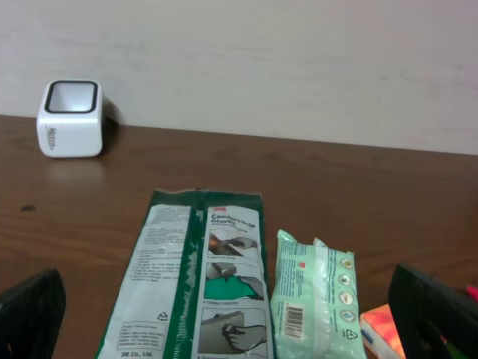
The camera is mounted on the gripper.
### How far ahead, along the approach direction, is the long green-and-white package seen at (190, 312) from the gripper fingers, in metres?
0.120 metres

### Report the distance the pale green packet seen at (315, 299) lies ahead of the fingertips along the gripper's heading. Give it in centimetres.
14.0 centimetres

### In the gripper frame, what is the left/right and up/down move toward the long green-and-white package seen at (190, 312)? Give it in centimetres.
left 2.6 centimetres, down 13.6 centimetres

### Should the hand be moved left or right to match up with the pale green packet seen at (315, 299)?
right

